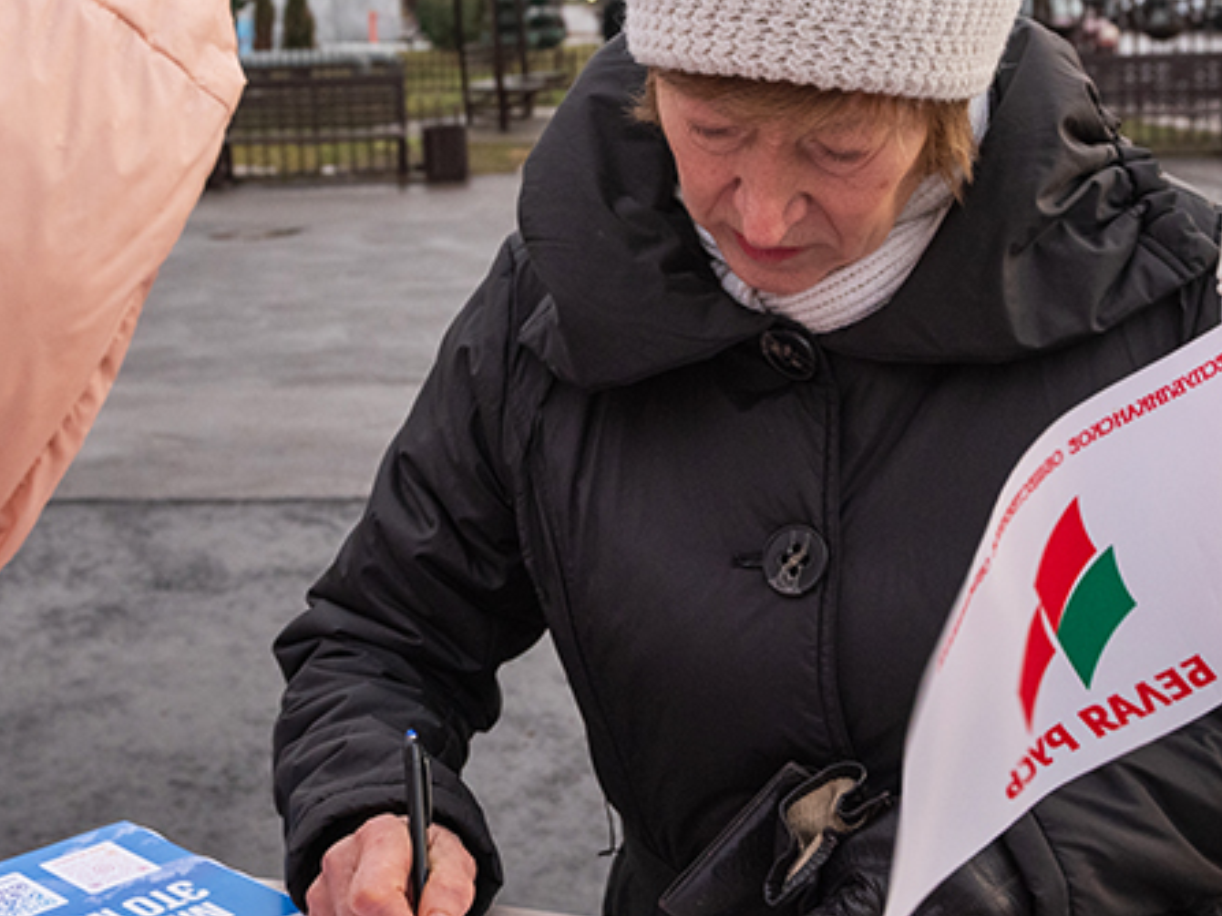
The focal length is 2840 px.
Prompt: Report the point-to-point distance between the black pen located at [419, 840] and the white scarf located at [857, 274].
(1) 0.14 m (2) 0.22 m (3) 0.57 m (4) 0.36 m
Response: 4

